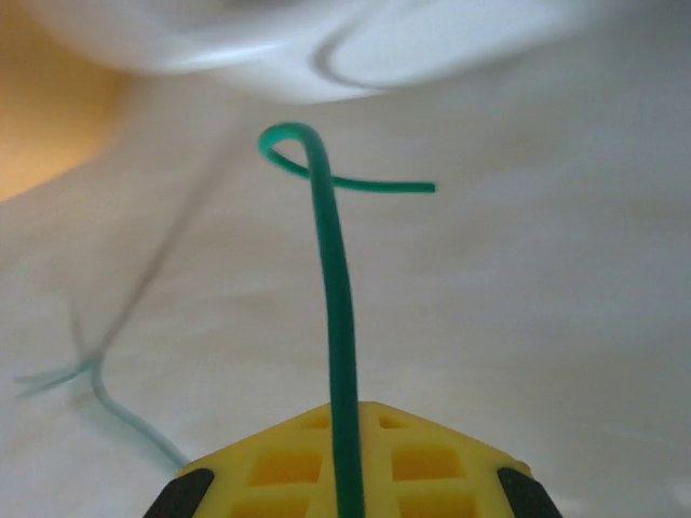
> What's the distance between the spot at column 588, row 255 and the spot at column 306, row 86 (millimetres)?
Looks like 98 millimetres.
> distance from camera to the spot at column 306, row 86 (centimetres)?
Close to 13.7 centimetres.
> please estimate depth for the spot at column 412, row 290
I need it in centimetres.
It's 12.7 centimetres away.
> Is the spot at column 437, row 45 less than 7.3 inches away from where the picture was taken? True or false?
True.
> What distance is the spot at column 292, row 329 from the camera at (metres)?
That's 0.142 metres.
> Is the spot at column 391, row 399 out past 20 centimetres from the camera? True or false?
False.
